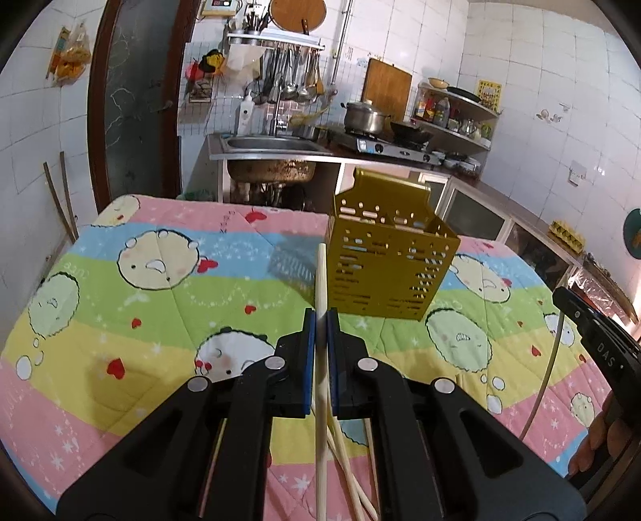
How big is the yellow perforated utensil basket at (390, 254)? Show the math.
Actual size ≈ 17.9 cm
Edge pixels: (375, 316), (406, 180)
Size in the image = √((406 − 375)² + (316 − 180)²) = 139 px
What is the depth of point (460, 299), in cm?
36.4
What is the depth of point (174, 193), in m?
1.363
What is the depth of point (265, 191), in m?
1.437
